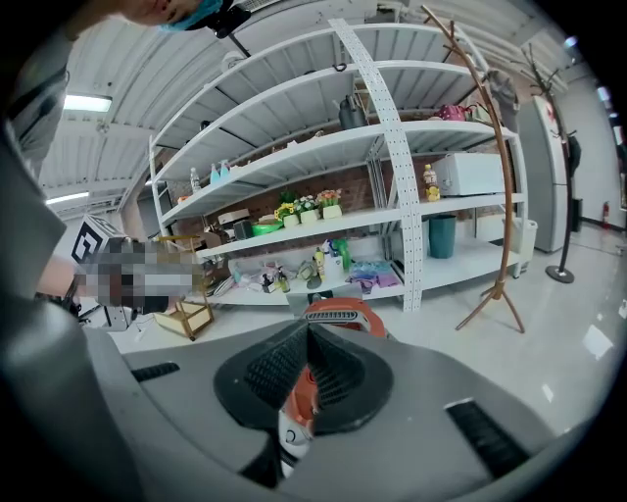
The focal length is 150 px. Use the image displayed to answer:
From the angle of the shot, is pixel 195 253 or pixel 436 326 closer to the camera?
pixel 436 326

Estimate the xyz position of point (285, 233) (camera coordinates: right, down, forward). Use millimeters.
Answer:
(-145, -96, 812)

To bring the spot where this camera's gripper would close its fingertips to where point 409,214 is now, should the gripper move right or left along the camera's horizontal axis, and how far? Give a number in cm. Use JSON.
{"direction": "right", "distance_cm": 48.2}

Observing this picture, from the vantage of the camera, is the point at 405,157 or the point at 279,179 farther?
the point at 279,179

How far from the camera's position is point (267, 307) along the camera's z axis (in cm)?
119.7

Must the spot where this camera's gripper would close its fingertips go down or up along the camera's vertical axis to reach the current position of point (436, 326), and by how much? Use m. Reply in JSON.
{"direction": "down", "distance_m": 0.347}

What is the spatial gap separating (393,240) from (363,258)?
1.022 feet

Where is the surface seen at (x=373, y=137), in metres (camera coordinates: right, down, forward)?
(0.331, -0.606, 0.645)

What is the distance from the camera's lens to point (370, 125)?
1018 mm

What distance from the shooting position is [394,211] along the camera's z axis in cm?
65.2

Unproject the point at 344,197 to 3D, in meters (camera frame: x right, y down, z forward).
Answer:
(0.298, -0.489, 1.292)

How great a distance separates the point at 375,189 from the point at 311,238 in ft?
2.460

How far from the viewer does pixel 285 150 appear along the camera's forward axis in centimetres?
67.0

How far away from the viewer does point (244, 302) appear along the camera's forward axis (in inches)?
40.74

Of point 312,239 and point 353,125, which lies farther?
point 312,239

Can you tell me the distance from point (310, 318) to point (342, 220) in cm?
54.8

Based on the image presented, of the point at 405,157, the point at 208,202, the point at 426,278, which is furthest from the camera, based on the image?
the point at 208,202

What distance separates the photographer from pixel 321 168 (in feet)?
3.649

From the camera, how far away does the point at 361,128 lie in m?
0.566

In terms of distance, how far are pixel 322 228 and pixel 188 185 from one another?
6.975 ft

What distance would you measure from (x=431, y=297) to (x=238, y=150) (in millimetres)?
1983

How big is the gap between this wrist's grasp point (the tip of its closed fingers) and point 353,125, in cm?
87.6

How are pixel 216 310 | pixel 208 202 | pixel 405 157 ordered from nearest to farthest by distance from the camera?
pixel 405 157 → pixel 208 202 → pixel 216 310

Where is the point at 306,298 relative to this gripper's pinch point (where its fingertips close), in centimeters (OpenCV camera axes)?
(-1.2, 11.3, 39.8)

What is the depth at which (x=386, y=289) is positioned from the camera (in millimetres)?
775

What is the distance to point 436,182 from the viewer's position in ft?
2.059

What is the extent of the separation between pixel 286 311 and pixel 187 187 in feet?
6.980
